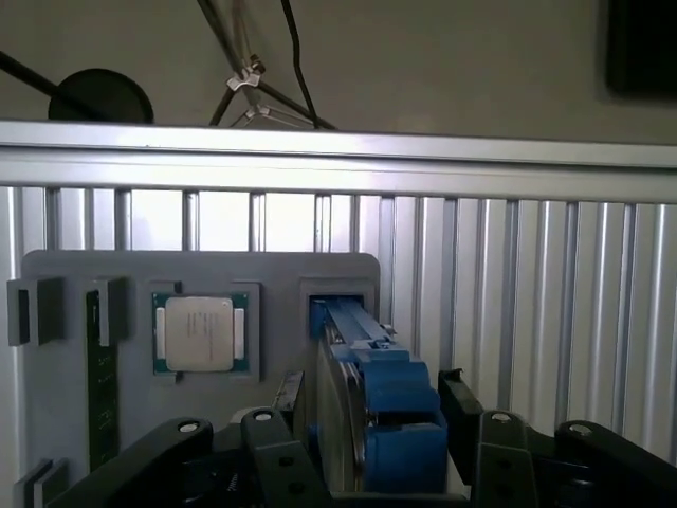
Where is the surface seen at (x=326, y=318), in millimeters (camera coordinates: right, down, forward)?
(-6, 30, 218)

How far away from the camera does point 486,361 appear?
0.879 ft

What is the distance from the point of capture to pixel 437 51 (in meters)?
1.099

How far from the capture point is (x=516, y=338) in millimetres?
270

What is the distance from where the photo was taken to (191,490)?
10.1 cm

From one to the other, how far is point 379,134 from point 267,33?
0.970 meters

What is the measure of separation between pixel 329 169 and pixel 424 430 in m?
0.185

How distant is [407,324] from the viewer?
0.863ft

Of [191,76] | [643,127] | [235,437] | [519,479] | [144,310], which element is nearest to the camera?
[519,479]

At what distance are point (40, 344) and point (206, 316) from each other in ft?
0.289

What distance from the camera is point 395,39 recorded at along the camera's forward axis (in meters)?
1.090

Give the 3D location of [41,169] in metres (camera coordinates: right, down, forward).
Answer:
(-0.174, -0.053, 0.244)

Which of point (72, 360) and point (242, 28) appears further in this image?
point (242, 28)

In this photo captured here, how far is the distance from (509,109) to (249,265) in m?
1.084

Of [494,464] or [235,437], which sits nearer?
[494,464]

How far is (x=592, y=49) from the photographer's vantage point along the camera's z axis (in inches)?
44.52

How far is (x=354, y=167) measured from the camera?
0.259 metres
